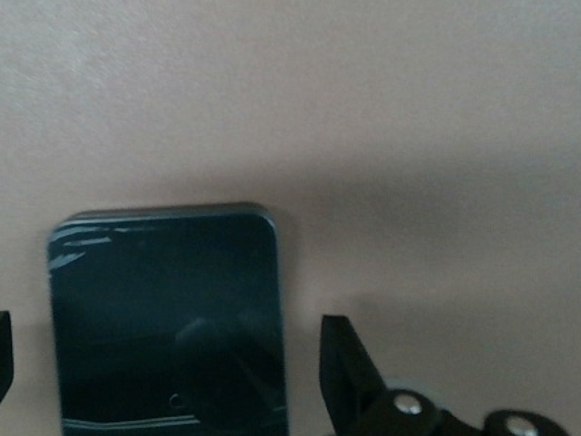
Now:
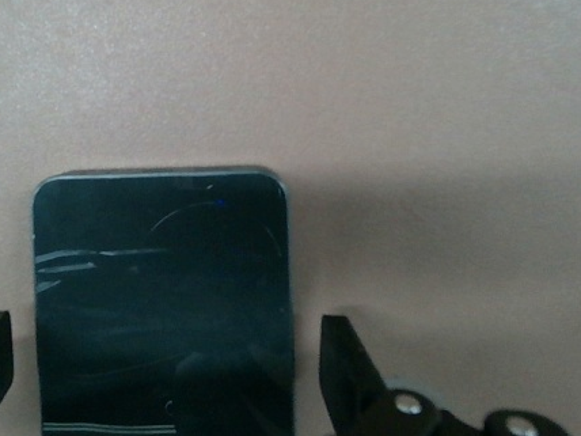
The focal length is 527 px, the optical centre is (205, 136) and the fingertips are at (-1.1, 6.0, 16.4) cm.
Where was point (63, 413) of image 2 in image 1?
[77, 411]
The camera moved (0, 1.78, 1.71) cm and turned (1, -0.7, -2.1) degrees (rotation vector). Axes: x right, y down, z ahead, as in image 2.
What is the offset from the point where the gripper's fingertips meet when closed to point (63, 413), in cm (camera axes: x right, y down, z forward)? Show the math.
Same point in image 1: (77, 411)
Lens distortion: small
Without the rotation = (77, 411) rotated by (-1, 0.7, 2.1) degrees = (72, 417)
Shift in x = 72 − 63 = 9 px, too small to triangulate
Depth ≈ 14.6 cm
Right of the camera = (x − centre x) × depth ÷ focal length = (63 − 205) × 14.6 ÷ 527 = -3.9 cm
Down from the camera = (y − centre y) × depth ÷ focal length = (413 − 136) × 14.6 ÷ 527 = 7.7 cm
From the fingertips = (right, down, depth) − fingertips = (-3.9, 7.7, 14.6) − (-1.1, 6.0, 16.4) = (-2.8, 1.7, -1.8) cm
Would the fingertips close on that exact spot? maybe
